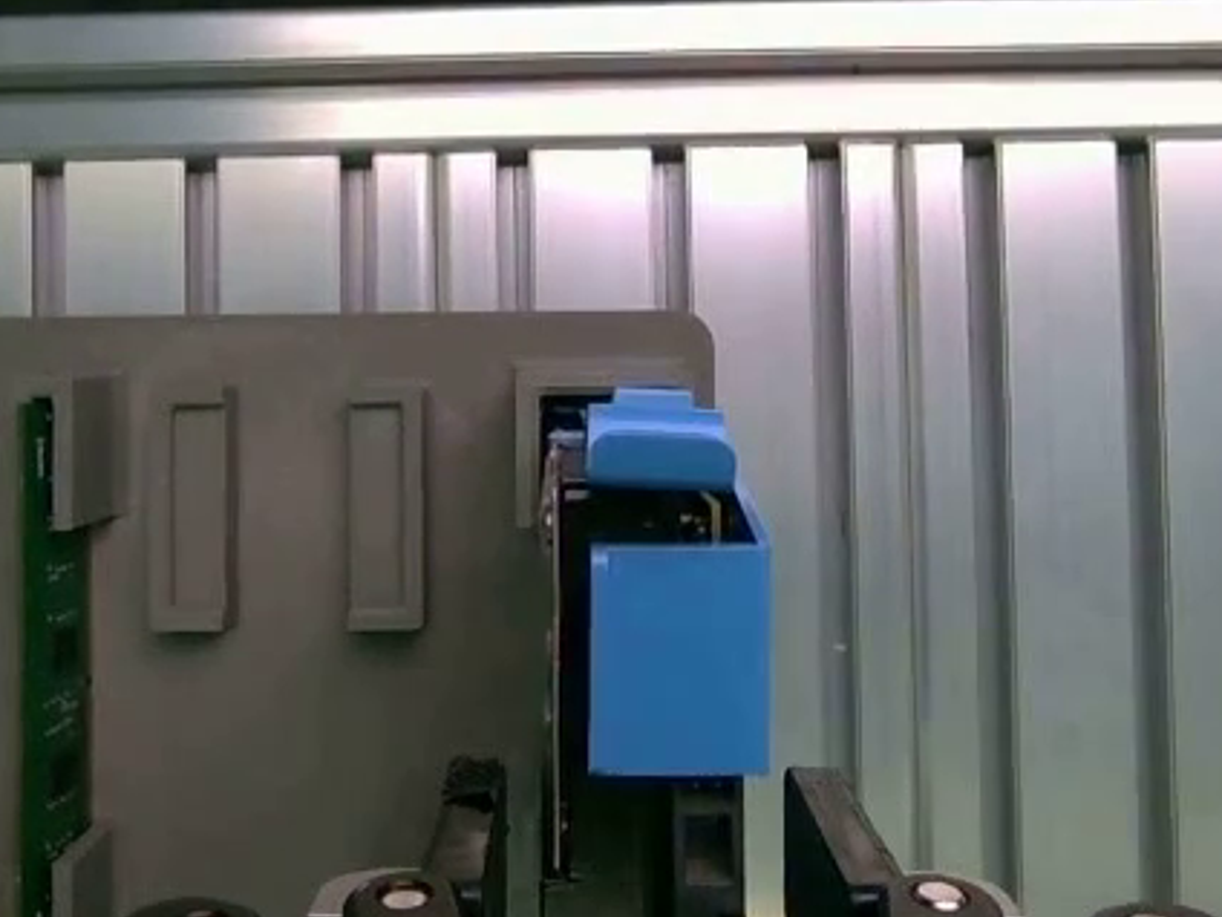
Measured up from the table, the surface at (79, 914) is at 2.7 cm.
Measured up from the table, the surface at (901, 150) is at 0.0 cm.
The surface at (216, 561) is 1.6 cm above the table.
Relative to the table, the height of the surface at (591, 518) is 15.6 cm.
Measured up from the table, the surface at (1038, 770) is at 0.0 cm.
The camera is 28.8 cm above the table.
